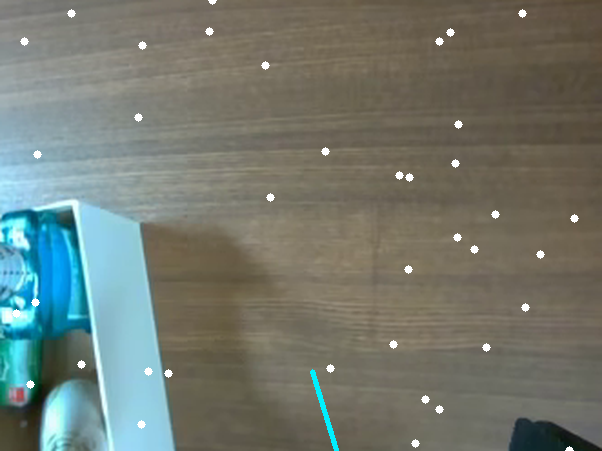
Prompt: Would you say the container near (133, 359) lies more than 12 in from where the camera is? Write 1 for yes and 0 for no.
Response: 1

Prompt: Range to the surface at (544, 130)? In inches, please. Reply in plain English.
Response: 17.0 in.

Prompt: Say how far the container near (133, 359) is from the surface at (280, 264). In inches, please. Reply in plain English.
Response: Approximately 5.0 in.

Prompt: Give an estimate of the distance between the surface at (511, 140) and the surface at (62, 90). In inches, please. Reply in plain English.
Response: Roughly 14.1 in in a straight line.

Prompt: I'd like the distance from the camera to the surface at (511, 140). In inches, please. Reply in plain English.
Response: I'd estimate 17.0 in.

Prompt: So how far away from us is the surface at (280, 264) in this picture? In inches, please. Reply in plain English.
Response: That's 17.3 in.

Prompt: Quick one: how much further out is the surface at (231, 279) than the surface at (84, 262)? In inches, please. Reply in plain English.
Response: About 3.8 in further away.

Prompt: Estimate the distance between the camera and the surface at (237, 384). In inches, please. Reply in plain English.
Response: It's roughly 17.0 in from the lens.

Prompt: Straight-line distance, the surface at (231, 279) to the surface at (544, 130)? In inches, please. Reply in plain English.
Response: 9.7 in or so.

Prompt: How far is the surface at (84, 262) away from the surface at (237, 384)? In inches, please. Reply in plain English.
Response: Approximately 6.0 in.

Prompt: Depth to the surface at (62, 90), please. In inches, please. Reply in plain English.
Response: Roughly 19.0 in.

